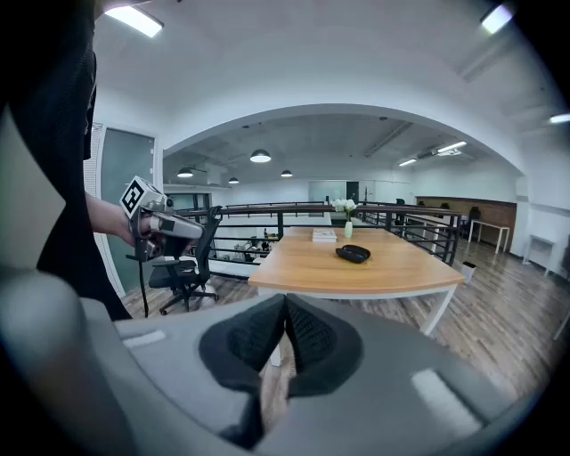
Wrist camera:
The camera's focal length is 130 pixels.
Input: I want to know how far the case near (354, 253) is from the camera.
Output: 0.68 m
Input: Does the surface at (206, 117) sit beyond the 0.8 m mark from the camera? (yes/no)
Output: yes
Input: What's the depth to the surface at (250, 266)?
Output: 2.10 m
